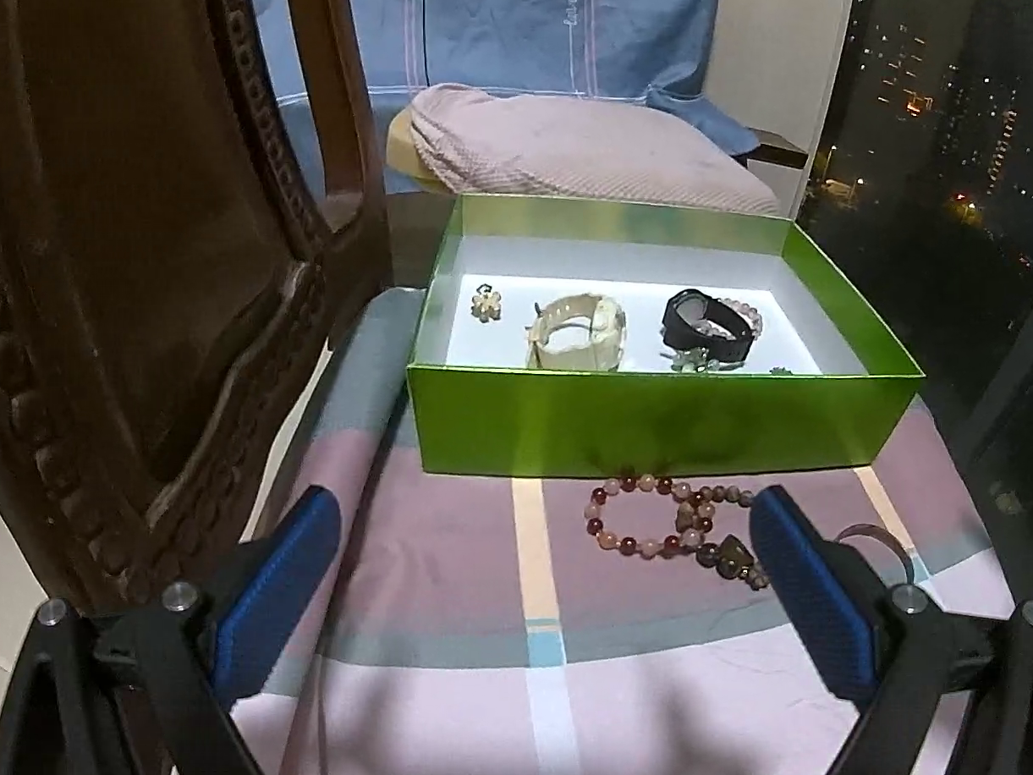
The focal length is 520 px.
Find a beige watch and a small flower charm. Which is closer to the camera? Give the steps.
Beige watch: at (601, 322), depth: about 31.1 cm
Small flower charm: at (488, 299), depth: about 36.6 cm
Depths: 31.1 < 36.6
Closer: beige watch
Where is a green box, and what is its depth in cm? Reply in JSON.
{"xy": [488, 414], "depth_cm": 23.4}
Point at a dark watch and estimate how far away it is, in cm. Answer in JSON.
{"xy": [690, 307], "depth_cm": 36.5}
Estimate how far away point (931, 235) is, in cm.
79.8
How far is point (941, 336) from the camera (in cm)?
77.2
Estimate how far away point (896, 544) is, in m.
0.23
